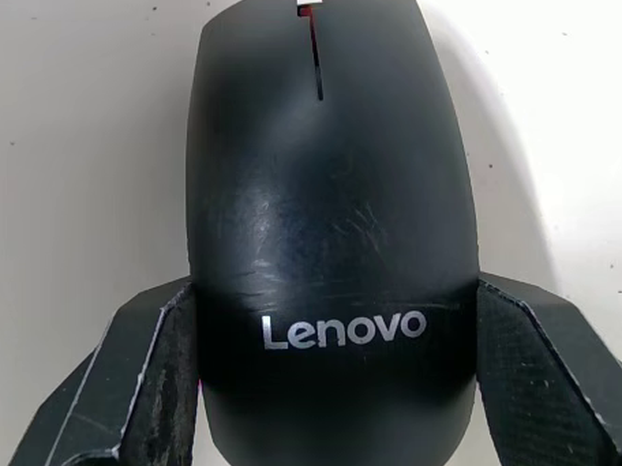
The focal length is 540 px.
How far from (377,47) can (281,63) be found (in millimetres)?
19

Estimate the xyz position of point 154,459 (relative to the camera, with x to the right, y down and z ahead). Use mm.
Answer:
(-19, 27, 62)

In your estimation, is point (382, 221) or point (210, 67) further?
point (210, 67)

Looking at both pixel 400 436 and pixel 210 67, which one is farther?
pixel 210 67

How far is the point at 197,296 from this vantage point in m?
0.093

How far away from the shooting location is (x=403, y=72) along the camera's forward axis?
103 millimetres

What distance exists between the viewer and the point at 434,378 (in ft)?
0.282

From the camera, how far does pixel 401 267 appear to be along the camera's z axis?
8.6 cm

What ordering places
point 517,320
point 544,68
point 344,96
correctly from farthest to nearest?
1. point 544,68
2. point 344,96
3. point 517,320

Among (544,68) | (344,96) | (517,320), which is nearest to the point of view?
(517,320)

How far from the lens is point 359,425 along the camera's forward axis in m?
0.083

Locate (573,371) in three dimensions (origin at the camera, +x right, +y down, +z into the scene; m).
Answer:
(0.030, 0.016, 0.063)

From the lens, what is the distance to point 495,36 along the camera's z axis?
148 mm

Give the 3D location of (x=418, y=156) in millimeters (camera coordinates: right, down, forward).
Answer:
(18, -13, 95)

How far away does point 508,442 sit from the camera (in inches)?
3.14

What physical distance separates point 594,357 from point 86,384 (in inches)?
2.37

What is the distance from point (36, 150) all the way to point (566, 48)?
147 millimetres

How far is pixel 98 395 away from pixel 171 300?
24mm

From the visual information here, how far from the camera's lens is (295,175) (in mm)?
90

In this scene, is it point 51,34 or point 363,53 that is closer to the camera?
point 363,53

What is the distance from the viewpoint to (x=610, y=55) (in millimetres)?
146

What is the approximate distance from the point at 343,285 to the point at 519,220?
0.071 metres

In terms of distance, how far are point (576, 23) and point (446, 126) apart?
0.072 metres
